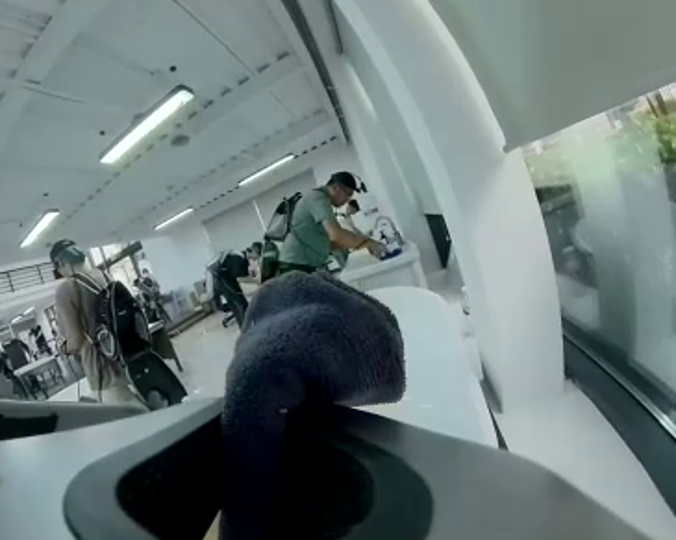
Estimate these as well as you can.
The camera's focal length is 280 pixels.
- Estimate the camera's range to pixel column 334, row 337. [cm]
- 8.8cm
- Range to pixel column 291, row 372? [cm]
- 8.0cm
- How do pixel column 360, row 392 and pixel column 473, row 47 compare, which is closer to the camera?
- pixel column 360, row 392
- Is pixel column 73, row 121 nearer than 300cm to the camera or not?
- yes
